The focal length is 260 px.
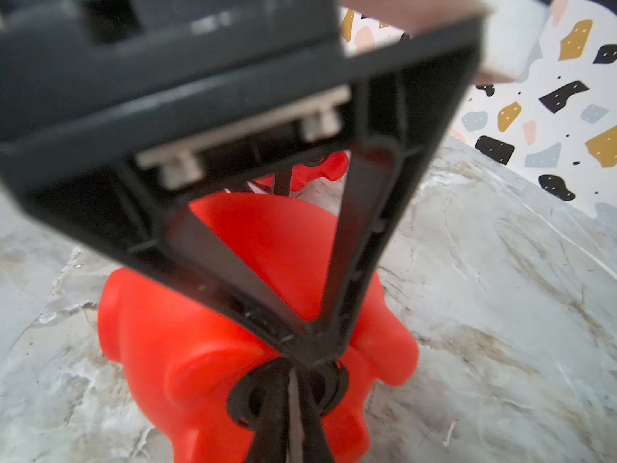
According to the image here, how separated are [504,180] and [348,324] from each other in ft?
1.438

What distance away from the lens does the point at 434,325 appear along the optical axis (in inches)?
8.19

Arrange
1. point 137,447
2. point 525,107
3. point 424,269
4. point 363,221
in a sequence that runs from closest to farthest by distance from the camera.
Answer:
point 363,221 → point 137,447 → point 424,269 → point 525,107

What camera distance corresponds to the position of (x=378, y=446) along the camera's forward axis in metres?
0.147

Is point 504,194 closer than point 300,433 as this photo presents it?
No

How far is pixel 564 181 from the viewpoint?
41.8 cm

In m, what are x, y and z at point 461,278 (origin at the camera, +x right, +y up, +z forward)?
(0.137, -0.040, 0.248)

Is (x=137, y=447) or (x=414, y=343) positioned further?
(x=137, y=447)

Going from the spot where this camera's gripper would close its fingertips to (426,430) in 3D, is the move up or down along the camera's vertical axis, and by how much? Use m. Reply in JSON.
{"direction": "down", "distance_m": 0.058}

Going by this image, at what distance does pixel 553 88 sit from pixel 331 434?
0.519 metres

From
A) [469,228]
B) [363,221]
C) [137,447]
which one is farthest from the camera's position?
[469,228]

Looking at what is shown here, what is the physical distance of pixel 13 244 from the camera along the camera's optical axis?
0.168 metres

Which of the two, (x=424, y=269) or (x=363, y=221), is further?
(x=424, y=269)

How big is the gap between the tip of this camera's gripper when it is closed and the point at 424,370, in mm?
127

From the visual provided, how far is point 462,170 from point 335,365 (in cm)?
39.5

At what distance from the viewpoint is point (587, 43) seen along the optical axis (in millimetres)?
362

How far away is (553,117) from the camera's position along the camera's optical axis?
15.95 inches

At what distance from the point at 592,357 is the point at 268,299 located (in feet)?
0.960

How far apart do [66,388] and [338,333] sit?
0.505ft

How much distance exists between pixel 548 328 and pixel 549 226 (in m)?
0.166

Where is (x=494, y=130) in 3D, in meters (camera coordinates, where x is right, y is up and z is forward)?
(0.309, 0.157, 0.460)

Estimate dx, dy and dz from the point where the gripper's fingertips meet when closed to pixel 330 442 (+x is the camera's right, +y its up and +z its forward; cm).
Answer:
(1.5, -2.9, 1.0)

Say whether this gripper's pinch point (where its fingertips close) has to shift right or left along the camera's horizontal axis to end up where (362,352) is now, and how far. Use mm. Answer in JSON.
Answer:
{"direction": "right", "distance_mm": 24}

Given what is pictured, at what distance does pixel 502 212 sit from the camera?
34.1 cm

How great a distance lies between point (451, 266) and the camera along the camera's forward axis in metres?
0.255

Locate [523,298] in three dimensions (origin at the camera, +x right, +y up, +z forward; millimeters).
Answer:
(192, -56, 250)

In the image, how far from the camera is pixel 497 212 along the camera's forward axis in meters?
0.338
